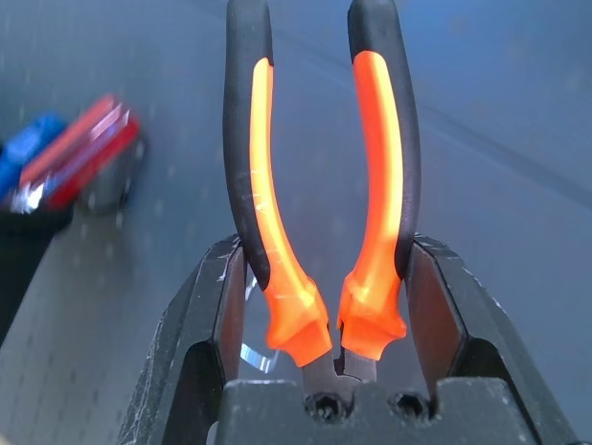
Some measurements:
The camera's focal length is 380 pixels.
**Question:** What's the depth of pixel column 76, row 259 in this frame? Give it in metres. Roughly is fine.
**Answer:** Approximately 0.27 m.

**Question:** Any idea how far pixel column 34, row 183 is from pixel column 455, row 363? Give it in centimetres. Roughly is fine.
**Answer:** Approximately 21 cm.

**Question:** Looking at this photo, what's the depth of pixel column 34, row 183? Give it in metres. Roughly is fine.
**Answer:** Approximately 0.19 m.

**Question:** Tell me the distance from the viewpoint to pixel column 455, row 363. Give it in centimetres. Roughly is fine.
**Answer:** Approximately 9 cm.

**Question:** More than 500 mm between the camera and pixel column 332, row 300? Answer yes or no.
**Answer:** No.

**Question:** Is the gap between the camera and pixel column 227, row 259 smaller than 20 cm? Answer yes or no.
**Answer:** Yes.

